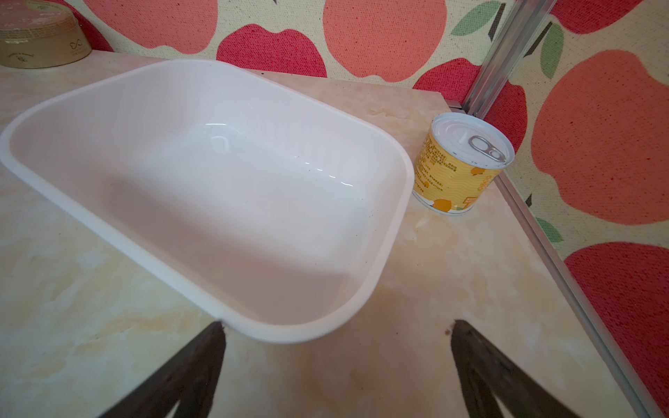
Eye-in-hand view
Given the spot at (473, 222) and the spot at (58, 63), return the one closer to the camera.
Answer:
the spot at (473, 222)
Given the spot at (410, 72) and the spot at (511, 339), return the one closer to the camera.
Answer:
the spot at (511, 339)
What's the range from the camera to the spot at (335, 97)?
Answer:
roughly 13.8 inches
Does the spot at (573, 68) lie beyond 19 inches of the camera?
Answer:
no
Say the depth of the spot at (546, 223).
Answer:
roughly 12.6 inches
